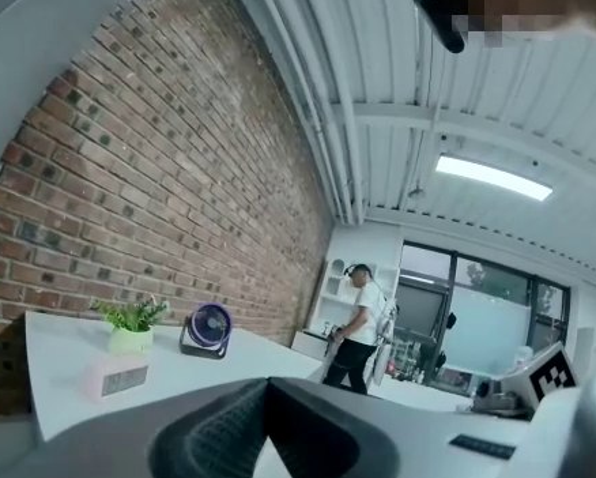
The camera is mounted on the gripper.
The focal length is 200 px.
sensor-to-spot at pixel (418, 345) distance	9.2 feet
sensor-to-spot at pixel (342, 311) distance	9.2 feet
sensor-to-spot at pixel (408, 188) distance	8.7 feet
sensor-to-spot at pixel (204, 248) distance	3.1 feet
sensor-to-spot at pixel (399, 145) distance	7.0 feet
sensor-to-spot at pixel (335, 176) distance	7.9 feet
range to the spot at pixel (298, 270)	7.3 feet
